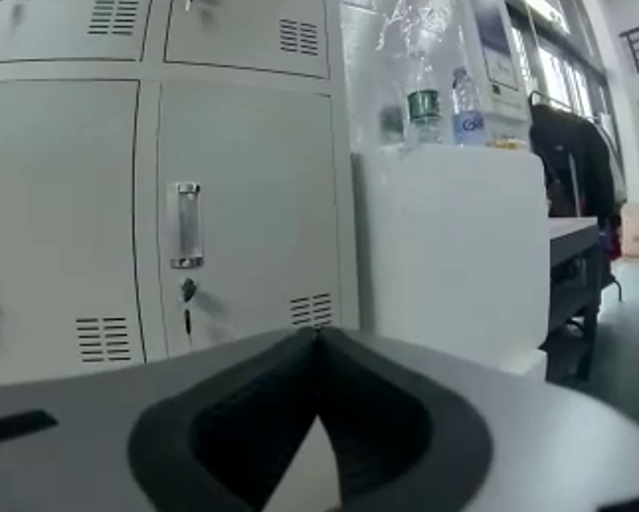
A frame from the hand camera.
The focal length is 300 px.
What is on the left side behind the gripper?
It is a light grey metal cabinet with vented doors.
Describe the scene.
A gripper is in the foreground, facing light grey metal lockers with a handle and a key in the lock. To the right is a white unit with plastic bottles on top. Further back are dark clothes hanging near a table and bright windows.
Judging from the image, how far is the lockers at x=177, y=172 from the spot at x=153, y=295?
165 millimetres
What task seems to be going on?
Possibly opening or closing a locker door.
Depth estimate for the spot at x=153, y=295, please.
371 millimetres
